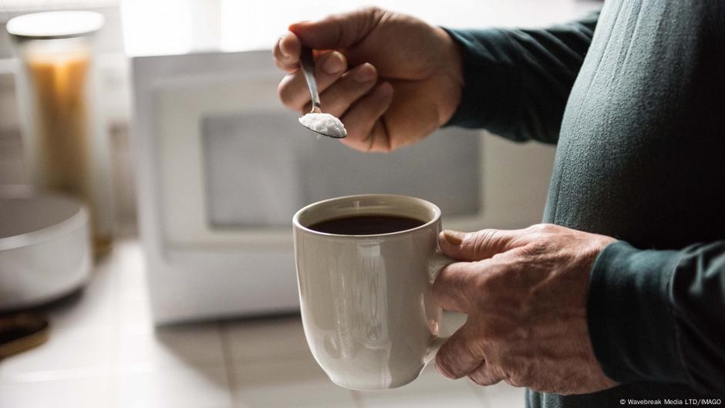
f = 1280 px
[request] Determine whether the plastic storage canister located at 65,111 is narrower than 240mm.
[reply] yes
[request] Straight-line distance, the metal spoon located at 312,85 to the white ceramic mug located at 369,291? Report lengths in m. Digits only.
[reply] 0.195
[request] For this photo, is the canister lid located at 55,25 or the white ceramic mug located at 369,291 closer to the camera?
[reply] white ceramic mug
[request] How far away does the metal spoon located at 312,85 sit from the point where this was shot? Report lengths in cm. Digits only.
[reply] 83.1
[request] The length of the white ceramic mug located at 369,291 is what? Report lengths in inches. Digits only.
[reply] 4.1
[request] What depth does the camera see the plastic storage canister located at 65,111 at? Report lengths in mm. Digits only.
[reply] 1538
